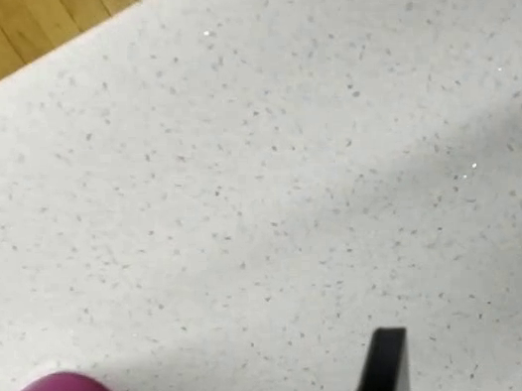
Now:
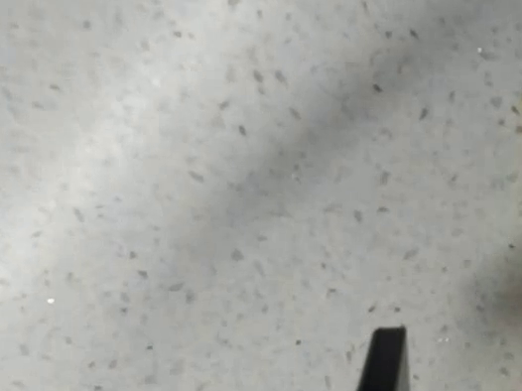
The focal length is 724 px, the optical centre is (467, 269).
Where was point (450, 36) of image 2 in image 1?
out of view
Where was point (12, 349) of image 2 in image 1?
[359, 208]
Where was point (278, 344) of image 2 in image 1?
[512, 245]
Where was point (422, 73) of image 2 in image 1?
out of view
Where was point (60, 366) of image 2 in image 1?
[382, 225]
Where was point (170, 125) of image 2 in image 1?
[509, 119]
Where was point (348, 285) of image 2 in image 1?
out of view
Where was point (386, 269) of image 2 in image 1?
out of view
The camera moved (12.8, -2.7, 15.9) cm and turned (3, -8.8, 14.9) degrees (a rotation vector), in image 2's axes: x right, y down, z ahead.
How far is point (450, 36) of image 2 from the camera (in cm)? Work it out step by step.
Match in image 1: out of view, so can't triangulate
Depth: about 16.5 cm
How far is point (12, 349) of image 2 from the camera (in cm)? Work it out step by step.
Match in image 1: (359, 208)
Lens distortion: small
With the camera's turn undone = (359, 208) rotated by (-3, 8.8, -14.9) degrees = (463, 261)
Parallax in x = 463 - 12 = 451 px
Pixels from centre = 463 - 467 = -4 px
Depth = (focal length * move right - pixels from centre * move ahead) / parallax = (724 * 12.8 - (-4) * 15.9) / 451 = (9267.2 - (-63.6)) / 451 = 9330.8 / 451 = 20.7 cm
